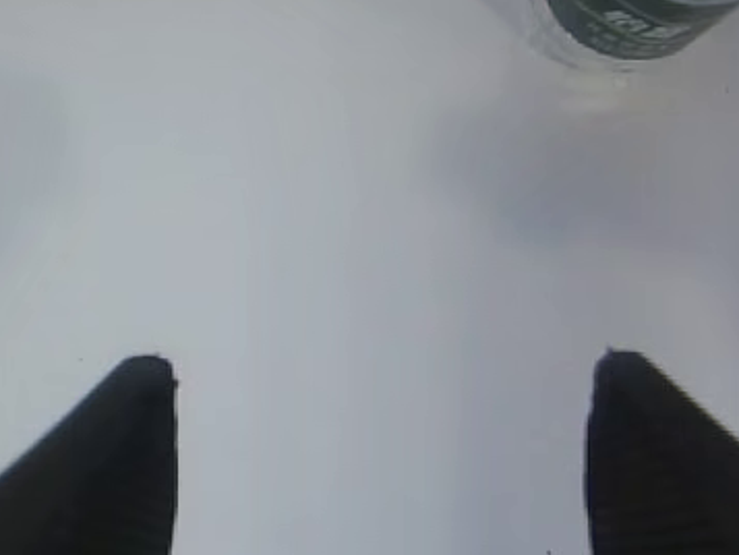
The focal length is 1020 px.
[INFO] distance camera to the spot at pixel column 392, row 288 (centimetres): 33
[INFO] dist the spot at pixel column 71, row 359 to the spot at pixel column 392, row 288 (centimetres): 10
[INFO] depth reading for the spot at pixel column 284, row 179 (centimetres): 33
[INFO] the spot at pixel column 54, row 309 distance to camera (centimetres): 32
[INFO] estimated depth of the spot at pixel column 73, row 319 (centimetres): 32
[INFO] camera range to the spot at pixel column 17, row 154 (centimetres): 32
